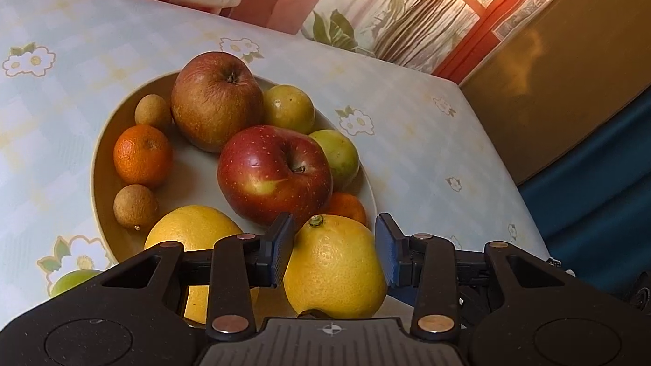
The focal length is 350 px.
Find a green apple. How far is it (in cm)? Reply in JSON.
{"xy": [340, 152], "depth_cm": 24.2}
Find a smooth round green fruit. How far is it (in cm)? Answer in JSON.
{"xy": [60, 283], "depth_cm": 10.9}
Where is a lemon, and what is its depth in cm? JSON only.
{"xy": [333, 274], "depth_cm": 14.3}
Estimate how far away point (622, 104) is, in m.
0.581
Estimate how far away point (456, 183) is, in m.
0.387
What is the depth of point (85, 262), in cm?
14.8
